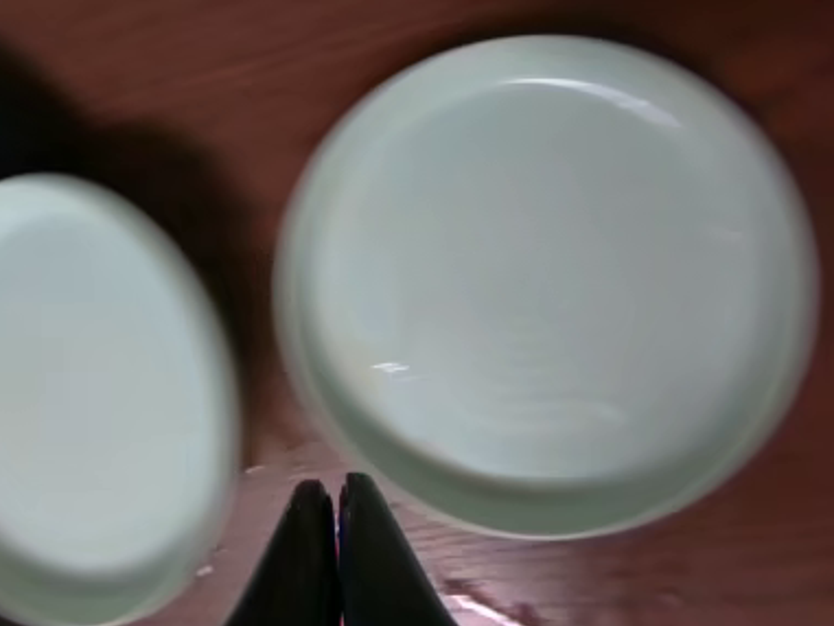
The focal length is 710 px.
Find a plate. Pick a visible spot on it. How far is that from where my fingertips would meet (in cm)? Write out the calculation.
Where the fingertips would meet: at (313, 533), depth ≈ 9.5 cm
Plate: at (548, 272), depth ≈ 27.2 cm
Forward = object depth - fingertip depth = 27.2 - 9.5 = 17.7 cm
Right of the fingertips ≈ 8.9 cm
Down from the fingertips ≈ -3.5 cm
Total distance = √(forward² + right² + down²) = √(17.7² + 8.9² + (-3.5)²) = 20.1 cm
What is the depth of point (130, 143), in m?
0.312
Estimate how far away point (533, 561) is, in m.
0.283
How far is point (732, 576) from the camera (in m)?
0.266
